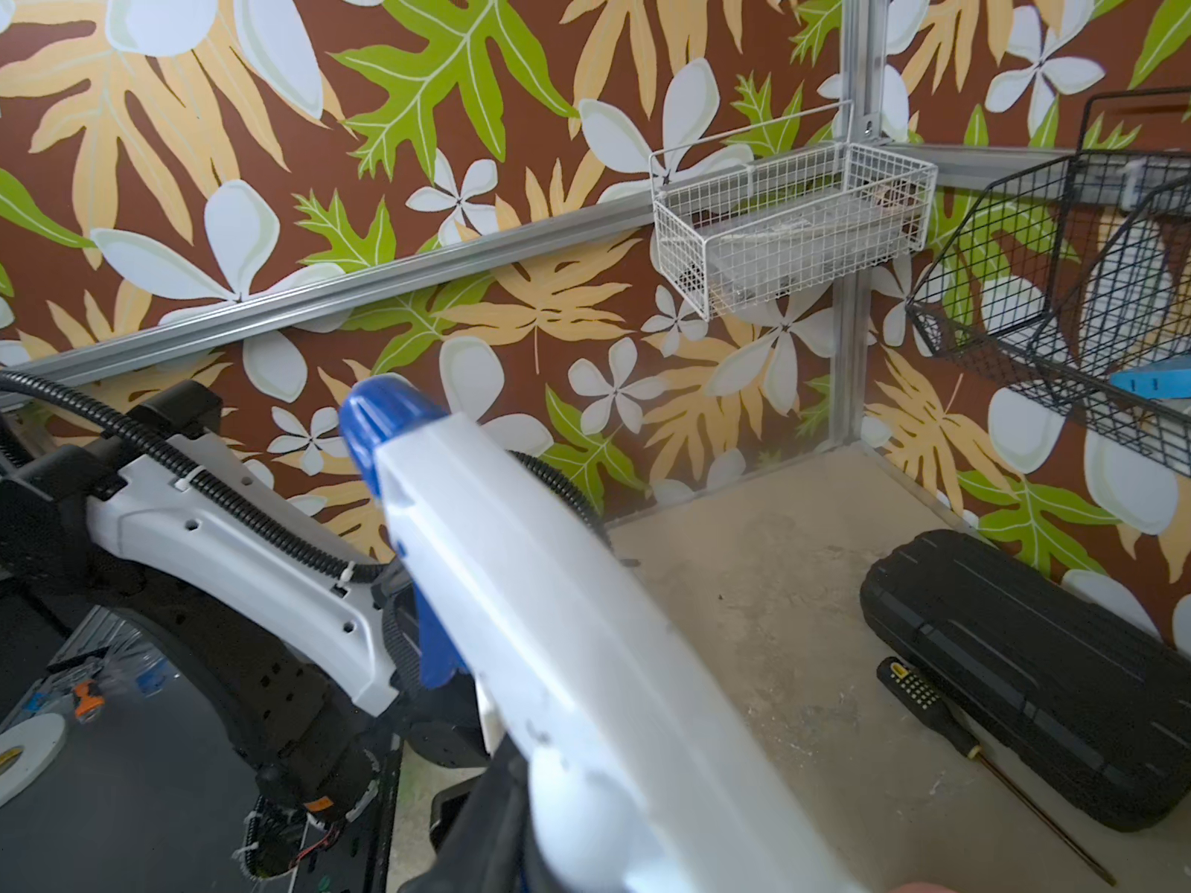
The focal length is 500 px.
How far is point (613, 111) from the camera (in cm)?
56.3
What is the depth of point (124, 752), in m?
0.62
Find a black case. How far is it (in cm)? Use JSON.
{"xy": [1100, 705], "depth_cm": 39.0}
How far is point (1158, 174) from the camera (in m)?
0.35
